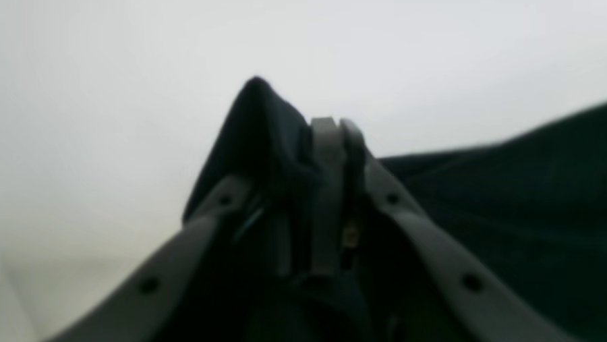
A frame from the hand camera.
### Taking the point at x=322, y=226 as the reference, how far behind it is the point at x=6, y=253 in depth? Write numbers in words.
twenty-one inches

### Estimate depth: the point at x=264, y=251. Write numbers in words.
four inches

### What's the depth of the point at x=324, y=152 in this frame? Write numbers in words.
four inches

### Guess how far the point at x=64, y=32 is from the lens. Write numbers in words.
eighteen inches

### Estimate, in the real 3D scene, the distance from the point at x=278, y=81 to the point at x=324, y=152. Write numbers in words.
fifteen inches

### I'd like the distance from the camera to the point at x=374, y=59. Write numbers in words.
eighteen inches

